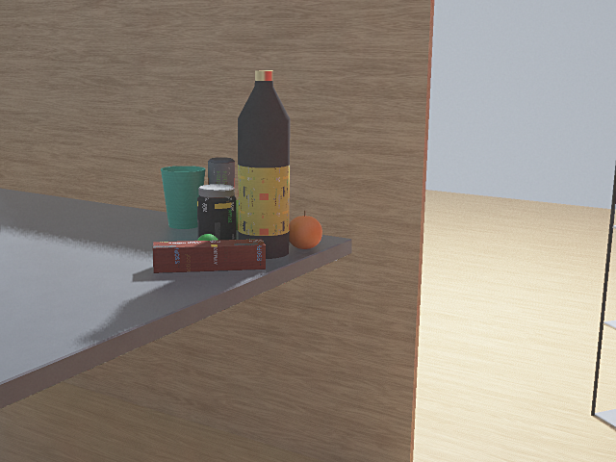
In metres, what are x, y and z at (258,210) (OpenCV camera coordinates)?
(-0.083, -0.035, 1.343)

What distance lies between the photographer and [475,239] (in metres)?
4.483

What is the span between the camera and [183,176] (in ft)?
5.063

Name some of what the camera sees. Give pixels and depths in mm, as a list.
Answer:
- cup (182,194): 1555 mm
- jar (217,212): 1407 mm

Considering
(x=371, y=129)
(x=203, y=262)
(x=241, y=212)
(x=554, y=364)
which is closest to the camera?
(x=203, y=262)

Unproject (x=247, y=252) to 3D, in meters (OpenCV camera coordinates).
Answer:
(-0.096, 0.035, 1.285)

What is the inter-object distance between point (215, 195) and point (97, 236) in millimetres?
264

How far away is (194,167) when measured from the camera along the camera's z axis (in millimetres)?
1618

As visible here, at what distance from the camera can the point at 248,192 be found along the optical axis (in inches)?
52.87

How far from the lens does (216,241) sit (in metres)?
1.308

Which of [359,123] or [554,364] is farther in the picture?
[554,364]

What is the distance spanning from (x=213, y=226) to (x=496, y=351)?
166.7cm

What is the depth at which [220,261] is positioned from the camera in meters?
1.280

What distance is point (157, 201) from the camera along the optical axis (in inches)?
85.11

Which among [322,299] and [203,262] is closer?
[203,262]

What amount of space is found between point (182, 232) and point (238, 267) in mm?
298

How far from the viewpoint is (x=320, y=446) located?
2.032m

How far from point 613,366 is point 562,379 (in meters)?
0.239
